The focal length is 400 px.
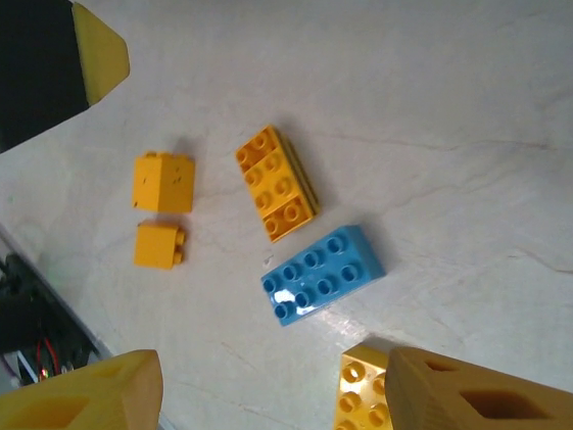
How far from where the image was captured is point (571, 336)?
0.170 m

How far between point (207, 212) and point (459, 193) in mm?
169

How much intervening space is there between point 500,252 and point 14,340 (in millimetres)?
443

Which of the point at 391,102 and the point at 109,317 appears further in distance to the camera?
the point at 109,317

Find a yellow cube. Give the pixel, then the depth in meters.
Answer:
[163,183], 0.276 meters

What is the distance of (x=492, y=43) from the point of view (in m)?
0.188

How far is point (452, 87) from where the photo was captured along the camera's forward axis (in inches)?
7.77

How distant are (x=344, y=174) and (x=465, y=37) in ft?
0.287

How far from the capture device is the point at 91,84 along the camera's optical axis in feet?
0.473

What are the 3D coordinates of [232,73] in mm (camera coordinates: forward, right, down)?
(278, -38, -99)

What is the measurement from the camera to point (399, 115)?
0.212 metres

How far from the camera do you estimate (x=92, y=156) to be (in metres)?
0.380

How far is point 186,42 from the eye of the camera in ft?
1.000

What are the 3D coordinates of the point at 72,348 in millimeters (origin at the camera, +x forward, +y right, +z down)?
(387, -215, 134)

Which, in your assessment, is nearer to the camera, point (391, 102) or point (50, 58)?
point (50, 58)

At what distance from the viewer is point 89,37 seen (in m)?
0.140

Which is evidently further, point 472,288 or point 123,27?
point 123,27

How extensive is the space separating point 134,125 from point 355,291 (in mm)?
240
